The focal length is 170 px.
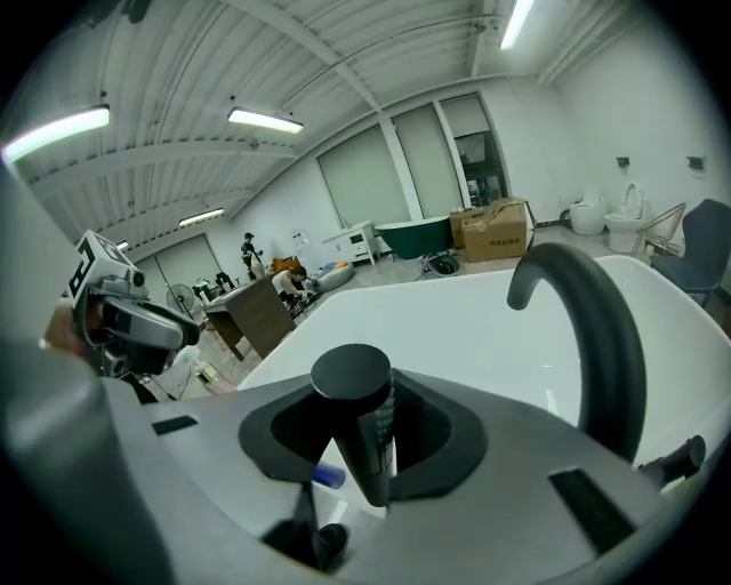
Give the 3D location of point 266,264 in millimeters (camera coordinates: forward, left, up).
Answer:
(5162, 3245, 772)

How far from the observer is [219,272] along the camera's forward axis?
15.387 feet

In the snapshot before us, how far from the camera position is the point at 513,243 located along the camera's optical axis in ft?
5.276

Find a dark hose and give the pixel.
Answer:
[605,342]

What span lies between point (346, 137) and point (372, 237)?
2.131 metres

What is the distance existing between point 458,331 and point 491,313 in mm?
156

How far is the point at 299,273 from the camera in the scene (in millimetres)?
2666

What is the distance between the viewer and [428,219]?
2778 millimetres

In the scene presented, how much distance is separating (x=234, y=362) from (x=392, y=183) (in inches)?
152.88

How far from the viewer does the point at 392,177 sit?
297.7cm

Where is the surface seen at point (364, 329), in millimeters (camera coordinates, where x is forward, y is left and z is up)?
(834, 6, -204)

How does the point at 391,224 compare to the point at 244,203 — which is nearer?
the point at 391,224

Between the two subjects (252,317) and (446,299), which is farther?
(252,317)

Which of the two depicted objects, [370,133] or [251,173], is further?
[251,173]

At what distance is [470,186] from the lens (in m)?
2.652

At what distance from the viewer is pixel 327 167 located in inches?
129.39

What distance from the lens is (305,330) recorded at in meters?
0.750

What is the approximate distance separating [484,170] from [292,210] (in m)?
4.295
